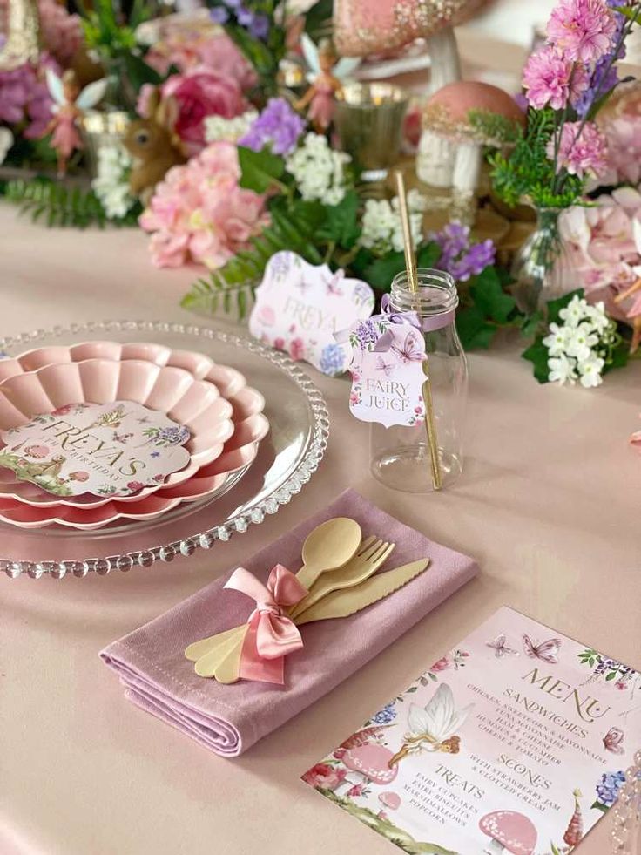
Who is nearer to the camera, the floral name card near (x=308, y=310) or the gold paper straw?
The gold paper straw.
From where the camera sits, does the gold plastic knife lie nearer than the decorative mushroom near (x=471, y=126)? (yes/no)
Yes.
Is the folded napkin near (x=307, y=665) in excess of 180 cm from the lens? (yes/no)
No.
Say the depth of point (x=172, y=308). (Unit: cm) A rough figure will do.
131 cm.
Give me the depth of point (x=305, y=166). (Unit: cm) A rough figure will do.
133 cm.
